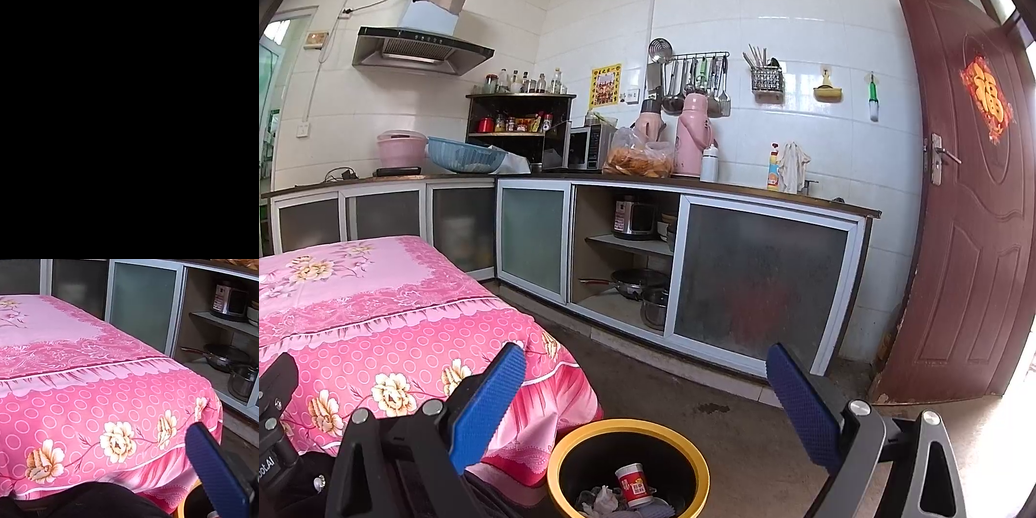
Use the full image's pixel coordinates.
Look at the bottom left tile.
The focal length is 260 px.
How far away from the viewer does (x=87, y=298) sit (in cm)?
169.3

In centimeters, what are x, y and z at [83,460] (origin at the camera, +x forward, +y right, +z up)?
(26.2, -4.6, -7.6)

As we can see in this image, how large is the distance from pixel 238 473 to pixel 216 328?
5.510ft

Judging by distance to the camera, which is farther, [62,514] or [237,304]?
[237,304]

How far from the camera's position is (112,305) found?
1.703 m

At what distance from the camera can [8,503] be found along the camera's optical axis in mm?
228

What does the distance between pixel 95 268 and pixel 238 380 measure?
1.159 m

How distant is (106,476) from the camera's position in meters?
0.295

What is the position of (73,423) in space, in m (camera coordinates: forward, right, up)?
(0.269, -0.058, -0.039)

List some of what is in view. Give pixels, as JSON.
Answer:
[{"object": "bin", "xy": [183, 511]}]

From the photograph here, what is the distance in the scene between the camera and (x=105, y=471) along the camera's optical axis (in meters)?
0.287

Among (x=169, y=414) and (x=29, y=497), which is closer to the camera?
(x=29, y=497)

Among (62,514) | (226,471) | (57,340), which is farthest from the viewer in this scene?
(57,340)

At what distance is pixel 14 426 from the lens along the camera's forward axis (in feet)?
0.762

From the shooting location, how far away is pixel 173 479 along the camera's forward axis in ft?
1.405

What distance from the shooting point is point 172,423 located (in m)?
0.357

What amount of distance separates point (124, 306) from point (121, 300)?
52 millimetres

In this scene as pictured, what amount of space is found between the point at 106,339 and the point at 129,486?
28.7 centimetres
